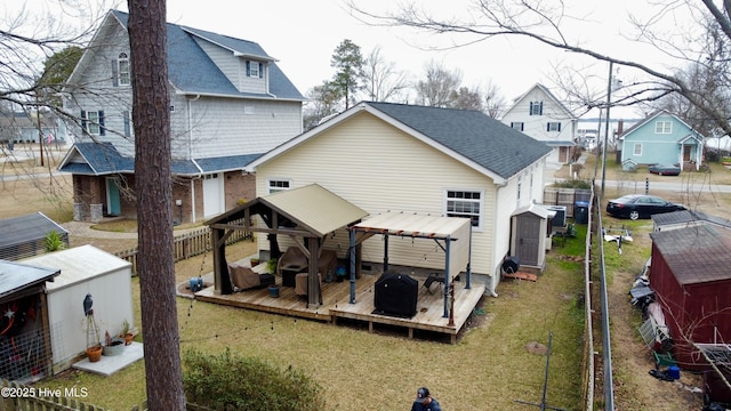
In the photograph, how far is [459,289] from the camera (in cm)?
1495

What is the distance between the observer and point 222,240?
14.2 m

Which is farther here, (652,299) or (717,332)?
(652,299)

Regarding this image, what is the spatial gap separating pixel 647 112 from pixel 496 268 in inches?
295

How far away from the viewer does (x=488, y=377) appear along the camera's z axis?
10.5 meters

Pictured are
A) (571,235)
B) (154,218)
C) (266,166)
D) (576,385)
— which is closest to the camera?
(154,218)

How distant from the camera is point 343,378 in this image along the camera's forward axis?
10469 mm

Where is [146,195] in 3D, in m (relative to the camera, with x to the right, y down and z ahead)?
(-2.25, -0.10, 5.38)

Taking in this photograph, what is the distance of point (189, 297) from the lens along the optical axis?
14.9 metres

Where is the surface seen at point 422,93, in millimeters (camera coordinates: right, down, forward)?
(7818, -15557, 72375)

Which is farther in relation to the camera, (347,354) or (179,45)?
(179,45)

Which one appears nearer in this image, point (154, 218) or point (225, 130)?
point (154, 218)

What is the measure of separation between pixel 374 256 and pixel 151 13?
1224 cm

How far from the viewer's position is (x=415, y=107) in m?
19.9

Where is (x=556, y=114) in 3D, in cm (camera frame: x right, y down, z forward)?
(294, -140, 805)

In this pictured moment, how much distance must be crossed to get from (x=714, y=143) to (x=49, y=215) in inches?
1169

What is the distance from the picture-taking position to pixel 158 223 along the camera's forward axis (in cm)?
547

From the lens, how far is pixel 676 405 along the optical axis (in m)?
9.54

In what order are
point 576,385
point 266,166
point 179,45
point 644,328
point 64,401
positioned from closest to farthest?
point 64,401, point 576,385, point 644,328, point 266,166, point 179,45

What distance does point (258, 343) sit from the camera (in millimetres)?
12047

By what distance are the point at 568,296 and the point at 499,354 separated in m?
4.98

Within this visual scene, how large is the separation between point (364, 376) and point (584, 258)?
1207 cm

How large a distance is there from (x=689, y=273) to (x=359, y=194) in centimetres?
924
